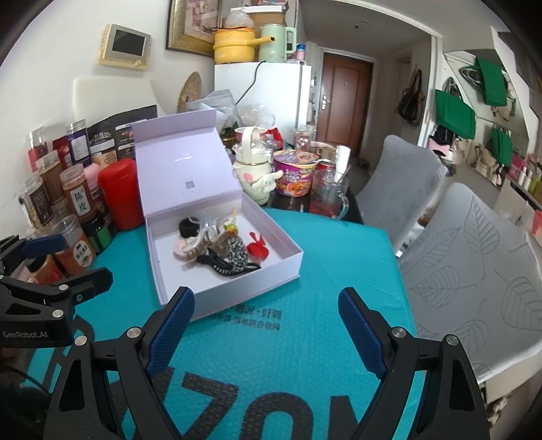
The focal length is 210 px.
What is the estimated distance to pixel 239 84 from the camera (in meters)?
0.87

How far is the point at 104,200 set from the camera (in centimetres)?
38.7

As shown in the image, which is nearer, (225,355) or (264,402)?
(264,402)

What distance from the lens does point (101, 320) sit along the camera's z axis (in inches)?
9.31

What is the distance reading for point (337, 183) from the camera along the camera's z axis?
0.44 m

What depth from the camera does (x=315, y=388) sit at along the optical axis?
0.20 metres

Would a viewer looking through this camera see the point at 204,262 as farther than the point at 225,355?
Yes

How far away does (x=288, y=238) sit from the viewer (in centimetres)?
34.2

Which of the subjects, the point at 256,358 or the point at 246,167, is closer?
the point at 256,358

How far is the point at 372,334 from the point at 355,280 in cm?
30.0

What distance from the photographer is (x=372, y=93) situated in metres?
2.67

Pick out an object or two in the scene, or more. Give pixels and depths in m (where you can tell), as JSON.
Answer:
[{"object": "noodle cup", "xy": [295, 173], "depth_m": 0.535}, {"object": "teapot-shaped bottle", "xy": [254, 169], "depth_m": 0.456}, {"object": "glass mug", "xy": [329, 196]}, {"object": "red clip", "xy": [257, 249], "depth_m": 0.362}]

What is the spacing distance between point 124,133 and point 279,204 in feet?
1.50

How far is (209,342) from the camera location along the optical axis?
9.67 inches

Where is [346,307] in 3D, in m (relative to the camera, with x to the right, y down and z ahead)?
(0.039, 0.038, 0.092)

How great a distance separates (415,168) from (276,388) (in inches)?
31.32

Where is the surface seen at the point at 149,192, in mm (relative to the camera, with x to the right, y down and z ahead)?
(-246, -81, 385)

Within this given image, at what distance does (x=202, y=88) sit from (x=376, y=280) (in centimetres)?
118.1
